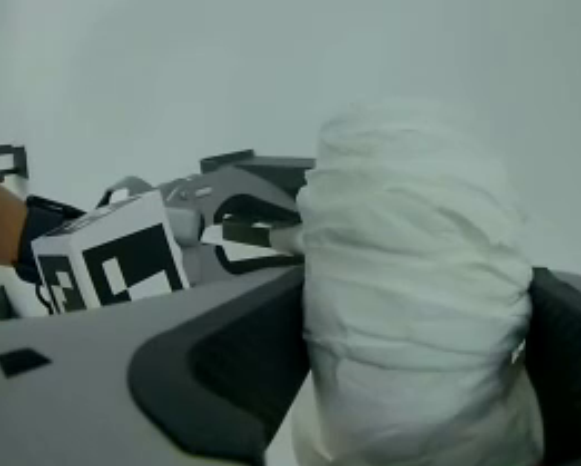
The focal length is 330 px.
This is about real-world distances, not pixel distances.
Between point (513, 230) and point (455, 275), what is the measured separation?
0.073 ft

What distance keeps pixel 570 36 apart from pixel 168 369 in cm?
35.6

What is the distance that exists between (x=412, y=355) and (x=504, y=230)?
43 mm

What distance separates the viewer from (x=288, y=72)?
378 millimetres

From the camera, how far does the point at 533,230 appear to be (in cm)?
28.8

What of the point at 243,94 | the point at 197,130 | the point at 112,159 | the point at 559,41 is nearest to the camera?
the point at 559,41

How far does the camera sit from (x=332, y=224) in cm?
9.8

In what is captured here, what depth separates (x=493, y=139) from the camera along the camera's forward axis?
277 mm

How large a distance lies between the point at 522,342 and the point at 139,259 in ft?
0.618

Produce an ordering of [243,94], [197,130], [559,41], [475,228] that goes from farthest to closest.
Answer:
[197,130] → [243,94] → [559,41] → [475,228]

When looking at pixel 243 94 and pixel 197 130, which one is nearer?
pixel 243 94

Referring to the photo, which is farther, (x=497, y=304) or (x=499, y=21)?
(x=499, y=21)

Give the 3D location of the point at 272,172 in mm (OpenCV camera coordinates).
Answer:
(-18, -56, 332)

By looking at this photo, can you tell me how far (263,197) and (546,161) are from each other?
0.266 meters

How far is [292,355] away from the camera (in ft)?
0.382

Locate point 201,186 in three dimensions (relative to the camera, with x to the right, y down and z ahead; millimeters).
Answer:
(-65, -32, 260)

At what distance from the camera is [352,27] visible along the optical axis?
0.314 metres

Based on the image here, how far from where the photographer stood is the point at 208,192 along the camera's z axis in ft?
0.860

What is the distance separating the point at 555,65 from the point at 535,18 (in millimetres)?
51

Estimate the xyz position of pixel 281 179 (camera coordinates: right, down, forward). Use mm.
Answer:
(-9, -48, 324)

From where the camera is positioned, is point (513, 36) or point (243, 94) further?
point (243, 94)

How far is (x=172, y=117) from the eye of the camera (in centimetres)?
51.7

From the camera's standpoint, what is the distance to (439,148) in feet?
0.284
